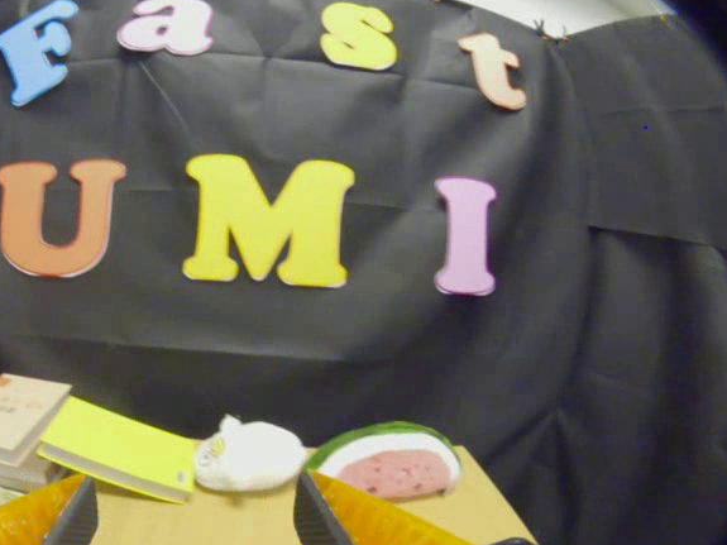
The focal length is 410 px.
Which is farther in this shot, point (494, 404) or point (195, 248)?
point (494, 404)

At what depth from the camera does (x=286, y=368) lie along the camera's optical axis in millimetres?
869

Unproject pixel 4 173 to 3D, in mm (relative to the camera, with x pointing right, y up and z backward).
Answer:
(-830, 321, -683)

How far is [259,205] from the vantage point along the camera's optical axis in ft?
2.807

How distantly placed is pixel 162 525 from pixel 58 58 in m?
1.231

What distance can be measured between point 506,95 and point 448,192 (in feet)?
1.459

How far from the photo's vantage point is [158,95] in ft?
2.570

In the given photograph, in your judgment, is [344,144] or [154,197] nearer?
[154,197]

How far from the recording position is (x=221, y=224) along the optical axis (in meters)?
0.834

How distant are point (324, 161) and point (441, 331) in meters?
0.529

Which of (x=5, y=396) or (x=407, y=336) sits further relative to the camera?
(x=407, y=336)

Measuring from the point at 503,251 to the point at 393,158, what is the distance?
383 millimetres

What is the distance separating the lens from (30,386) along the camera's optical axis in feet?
1.784

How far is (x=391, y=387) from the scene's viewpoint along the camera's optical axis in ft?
3.137

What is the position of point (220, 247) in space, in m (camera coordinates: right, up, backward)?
(-0.302, 0.065, -0.835)

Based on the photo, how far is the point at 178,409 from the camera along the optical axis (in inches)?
31.60

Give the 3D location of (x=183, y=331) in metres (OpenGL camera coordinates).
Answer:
(-0.383, -0.147, -0.808)

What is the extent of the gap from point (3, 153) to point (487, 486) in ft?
4.634

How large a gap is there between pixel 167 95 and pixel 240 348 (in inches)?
27.37

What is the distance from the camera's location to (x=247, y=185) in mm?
847

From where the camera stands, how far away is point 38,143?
71.2 centimetres
